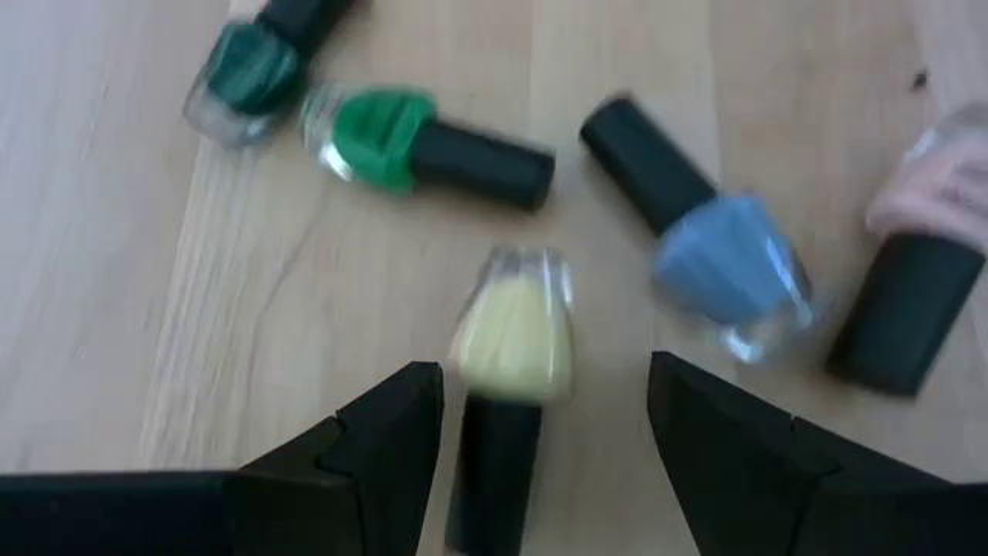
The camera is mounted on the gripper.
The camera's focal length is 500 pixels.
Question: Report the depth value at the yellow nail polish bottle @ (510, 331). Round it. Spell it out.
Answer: Nine centimetres

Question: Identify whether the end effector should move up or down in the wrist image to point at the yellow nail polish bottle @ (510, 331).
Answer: Up

